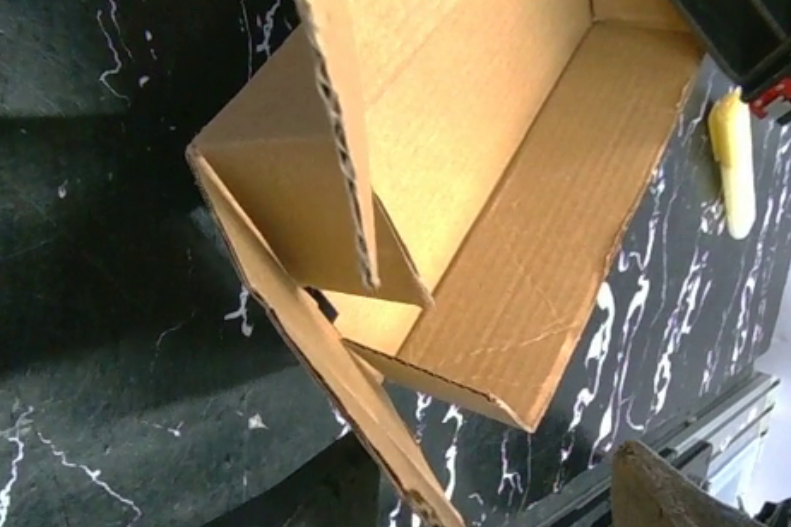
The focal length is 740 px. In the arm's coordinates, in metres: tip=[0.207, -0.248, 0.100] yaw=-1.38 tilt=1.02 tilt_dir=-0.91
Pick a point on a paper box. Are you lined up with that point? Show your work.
Paper box: at (423, 161)
Where the gripper would land if lowered vertically: (219, 344)
Error right in the image ~ 0.068 m
Error up in the image ~ 0.037 m
Image right, in the arm's axes = (cos(yaw), sin(yaw)) = (cos(-1.38), sin(-1.38)) = (0.190, -0.982)
Image up, in the arm's axes = (-sin(yaw), cos(yaw)) = (0.982, 0.190)
Move = error right * image right + error up * image up = 0.068 * (0.190, -0.982) + 0.037 * (0.982, 0.190) = (0.049, -0.060) m
Goal = tip + move = (0.207, -0.248) + (0.049, -0.060) = (0.256, -0.308) m
Length of the move = sqrt(0.049**2 + (-0.060)**2) = 0.077 m
Lined up (within 0.02 m)? 0.077 >= 0.02, so no
